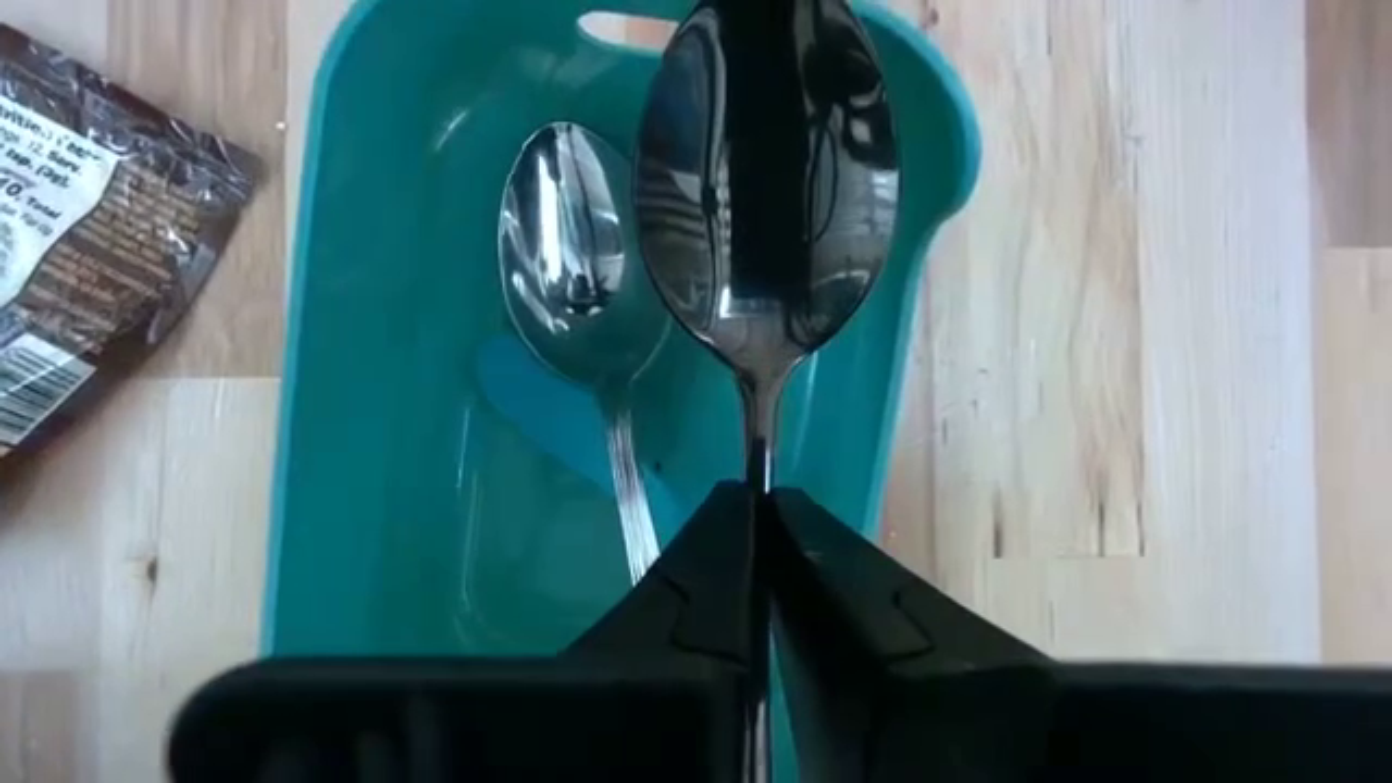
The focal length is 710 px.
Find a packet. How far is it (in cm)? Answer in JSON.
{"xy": [127, 188], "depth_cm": 17.9}
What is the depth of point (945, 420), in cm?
17.9
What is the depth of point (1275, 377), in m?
0.178
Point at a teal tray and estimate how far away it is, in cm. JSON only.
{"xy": [446, 544], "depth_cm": 16.7}
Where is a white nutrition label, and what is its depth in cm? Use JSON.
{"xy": [55, 164], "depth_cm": 17.9}
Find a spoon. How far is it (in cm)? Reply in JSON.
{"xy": [766, 194], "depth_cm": 9.6}
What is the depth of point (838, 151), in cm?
9.4
